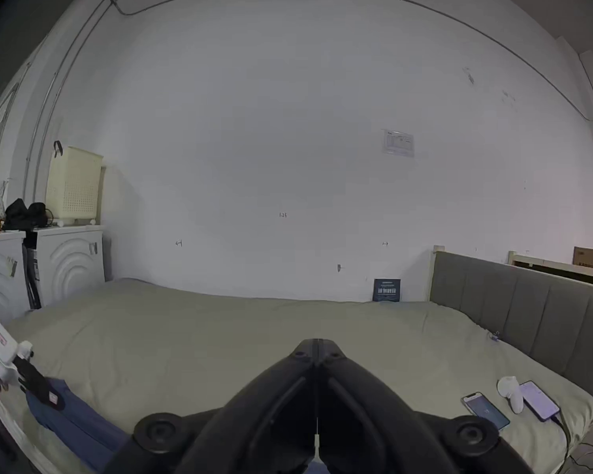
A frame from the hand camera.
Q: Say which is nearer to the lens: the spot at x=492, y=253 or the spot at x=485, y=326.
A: spot at x=485, y=326
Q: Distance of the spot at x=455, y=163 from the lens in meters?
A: 1.23
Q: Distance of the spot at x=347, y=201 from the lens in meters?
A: 1.25
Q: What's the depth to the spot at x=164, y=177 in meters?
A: 1.25
